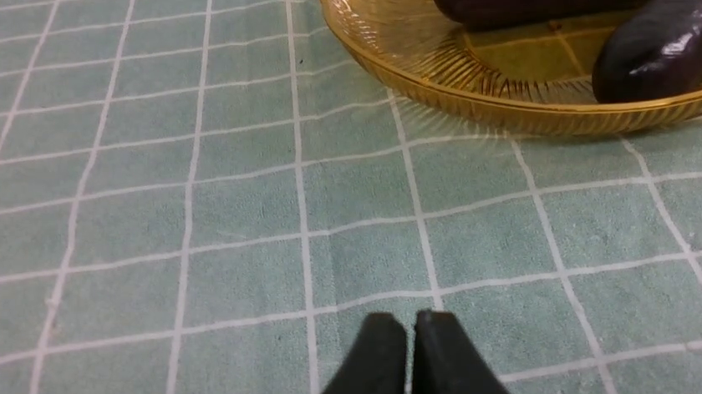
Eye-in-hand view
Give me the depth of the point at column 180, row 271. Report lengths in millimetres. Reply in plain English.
Close to 300 millimeters.
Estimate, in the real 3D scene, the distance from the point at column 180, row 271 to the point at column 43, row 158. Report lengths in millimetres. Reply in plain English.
109 millimeters
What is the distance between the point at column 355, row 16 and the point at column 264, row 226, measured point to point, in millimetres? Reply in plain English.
I'd say 142 millimeters.
